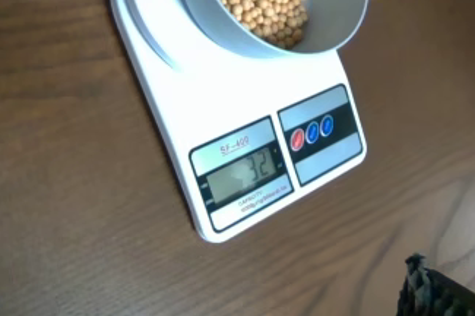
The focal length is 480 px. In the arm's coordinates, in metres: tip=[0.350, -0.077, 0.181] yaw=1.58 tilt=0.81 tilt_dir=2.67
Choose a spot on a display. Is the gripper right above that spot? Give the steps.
Display: at (252, 168)
Going straight down, the gripper lands at: (45, 261)
Error right in the picture ≈ 0.124 m
Error up in the picture ≈ 0.058 m
Picture right, in the arm's axes = (cos(yaw), sin(yaw)) = (cos(1.58), sin(1.58)) = (-0.009, 1.000)
Picture up, in the arm's axes = (-sin(yaw), cos(yaw)) = (-1.000, -0.009)
Move = error right * picture right + error up * picture up = 0.124 * (-0.009, 1.000) + 0.058 * (-1.000, -0.009) = (-0.059, 0.123) m
New position = tip + move = (0.350, -0.077) + (-0.059, 0.123) = (0.291, 0.046) m
Distance to move = sqrt((-0.059)^2 + 0.123^2) = 0.136 m
Lined up (within 0.02 m)? 0.136 >= 0.02, so no
